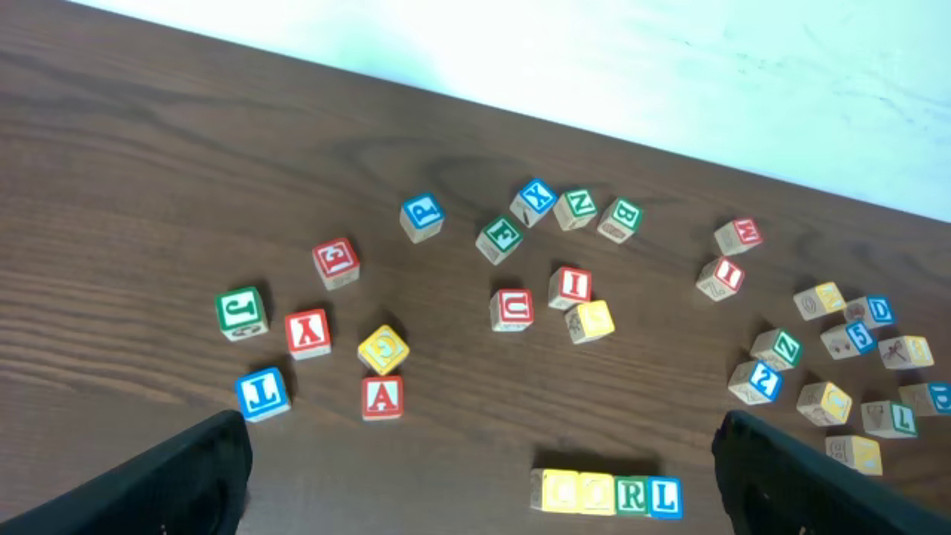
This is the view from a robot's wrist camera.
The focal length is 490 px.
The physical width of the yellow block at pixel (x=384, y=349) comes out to 31 mm.
